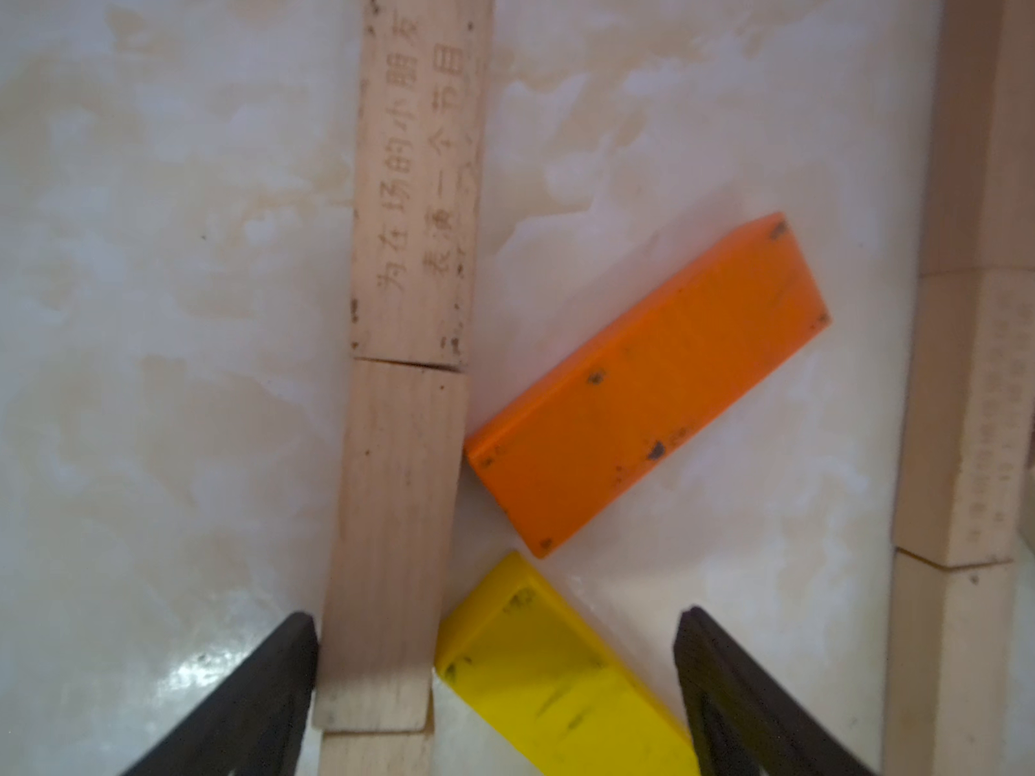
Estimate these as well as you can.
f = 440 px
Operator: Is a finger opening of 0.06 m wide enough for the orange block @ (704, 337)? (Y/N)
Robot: Y.
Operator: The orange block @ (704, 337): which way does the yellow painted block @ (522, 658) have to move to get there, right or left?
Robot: Right.
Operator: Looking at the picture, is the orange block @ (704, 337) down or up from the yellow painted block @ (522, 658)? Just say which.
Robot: Up.
